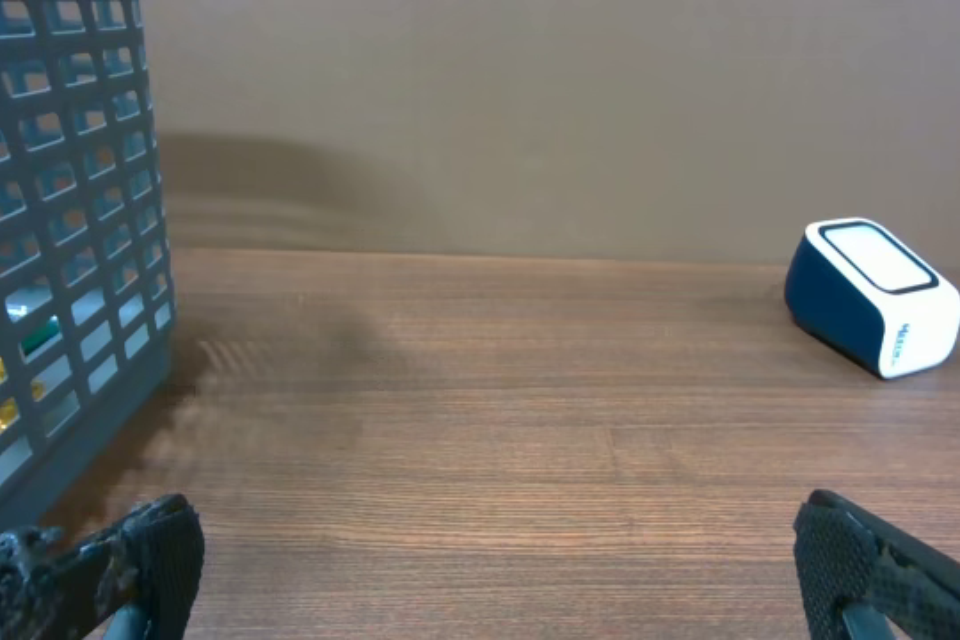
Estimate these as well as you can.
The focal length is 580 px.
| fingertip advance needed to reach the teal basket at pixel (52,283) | 6.9 inches |
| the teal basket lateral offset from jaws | 8.2 inches to the left |
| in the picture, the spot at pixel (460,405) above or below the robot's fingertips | above |
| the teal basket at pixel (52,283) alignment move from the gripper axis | 8.2 inches to the left and 1.1 inches down |
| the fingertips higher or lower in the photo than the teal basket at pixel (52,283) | lower |
